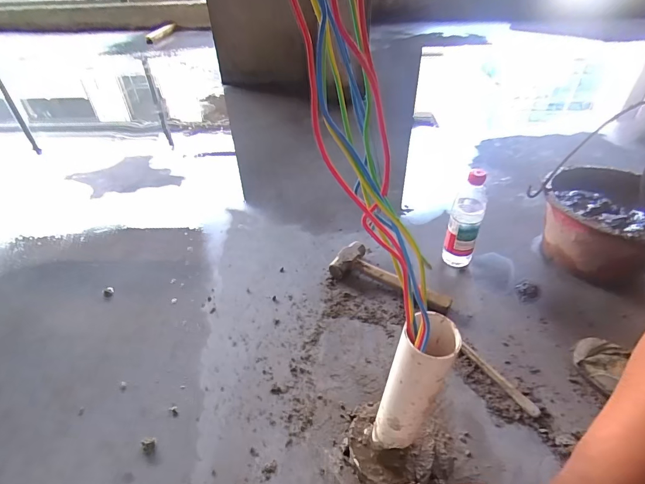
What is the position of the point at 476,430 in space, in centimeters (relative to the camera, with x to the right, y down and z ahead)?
(23.1, 28.2, 54.6)

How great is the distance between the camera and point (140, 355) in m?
0.675

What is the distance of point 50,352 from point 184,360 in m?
0.255

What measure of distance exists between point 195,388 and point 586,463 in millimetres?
542

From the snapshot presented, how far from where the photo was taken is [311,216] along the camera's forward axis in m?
0.993

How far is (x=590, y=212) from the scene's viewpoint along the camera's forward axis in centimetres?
75.1

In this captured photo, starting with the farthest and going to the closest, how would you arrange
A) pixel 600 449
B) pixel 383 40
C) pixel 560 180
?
pixel 383 40, pixel 560 180, pixel 600 449

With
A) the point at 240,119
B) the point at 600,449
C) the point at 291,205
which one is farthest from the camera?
the point at 240,119

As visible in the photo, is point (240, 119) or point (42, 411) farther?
point (240, 119)

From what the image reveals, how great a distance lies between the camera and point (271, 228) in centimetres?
95.8

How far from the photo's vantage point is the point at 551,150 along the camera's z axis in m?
1.204

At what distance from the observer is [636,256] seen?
697 mm

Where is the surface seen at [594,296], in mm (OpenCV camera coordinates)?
(554, 112, 742)

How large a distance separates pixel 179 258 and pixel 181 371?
1.011 feet

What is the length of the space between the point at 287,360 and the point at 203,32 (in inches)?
90.41

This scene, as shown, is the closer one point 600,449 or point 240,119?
point 600,449

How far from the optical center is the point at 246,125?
1.575 m

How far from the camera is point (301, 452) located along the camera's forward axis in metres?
0.530

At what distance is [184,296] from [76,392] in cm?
24.4

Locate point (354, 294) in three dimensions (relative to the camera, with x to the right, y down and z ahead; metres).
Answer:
(0.066, 0.109, 0.758)

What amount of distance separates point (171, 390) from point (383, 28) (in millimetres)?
2371

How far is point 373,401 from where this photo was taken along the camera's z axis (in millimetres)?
581

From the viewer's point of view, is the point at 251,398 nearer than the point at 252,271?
Yes
